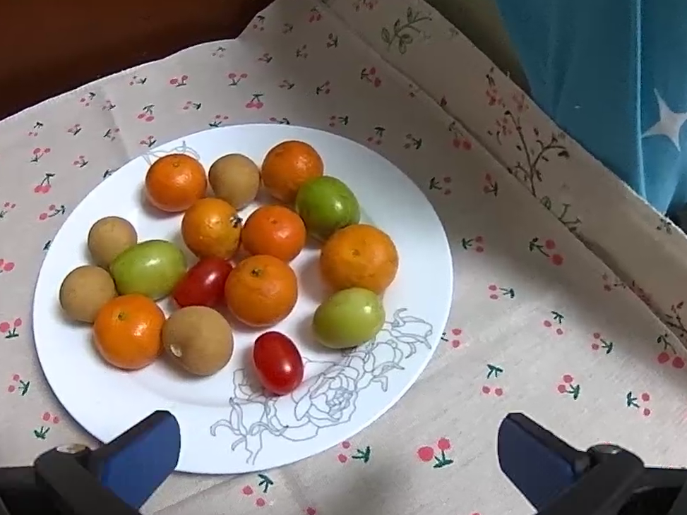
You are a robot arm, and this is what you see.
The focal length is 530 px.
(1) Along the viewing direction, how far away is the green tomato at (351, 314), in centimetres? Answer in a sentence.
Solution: The green tomato at (351, 314) is at a depth of 21.4 cm.
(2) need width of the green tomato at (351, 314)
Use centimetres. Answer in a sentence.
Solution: Width-wise, the green tomato at (351, 314) comes in at 3.0 cm.
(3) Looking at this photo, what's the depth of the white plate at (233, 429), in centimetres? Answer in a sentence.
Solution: From where the picture was taken, the white plate at (233, 429) is about 20.1 cm away.
